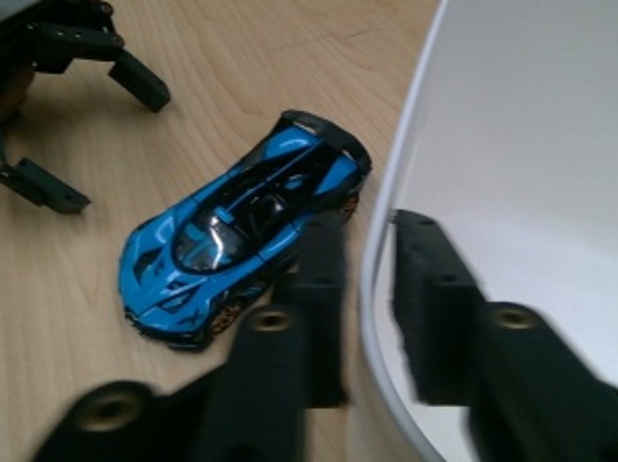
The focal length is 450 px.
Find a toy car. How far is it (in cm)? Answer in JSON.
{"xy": [208, 253], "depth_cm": 22.3}
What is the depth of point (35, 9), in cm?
23.2
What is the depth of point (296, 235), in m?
0.234
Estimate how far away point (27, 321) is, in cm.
22.4
